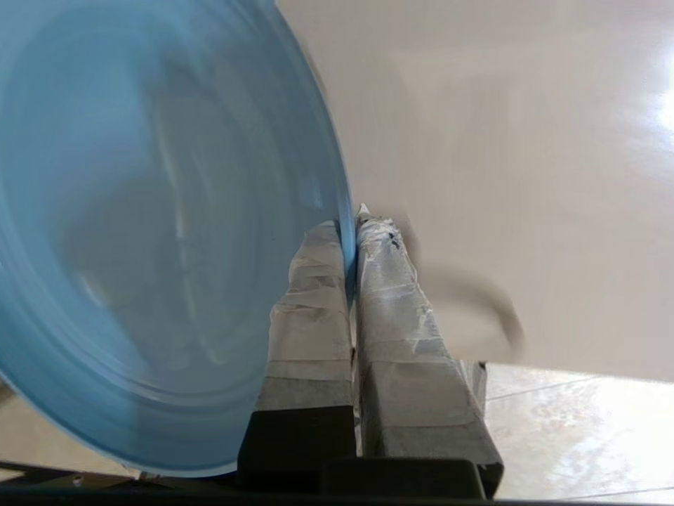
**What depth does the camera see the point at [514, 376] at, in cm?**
114.2 cm

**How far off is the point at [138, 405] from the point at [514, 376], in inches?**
43.6 in

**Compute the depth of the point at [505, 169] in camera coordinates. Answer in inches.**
6.3 in

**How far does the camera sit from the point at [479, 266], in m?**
0.172 m

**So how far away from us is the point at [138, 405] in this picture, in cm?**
19.7 cm

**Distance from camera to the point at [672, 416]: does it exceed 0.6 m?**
yes

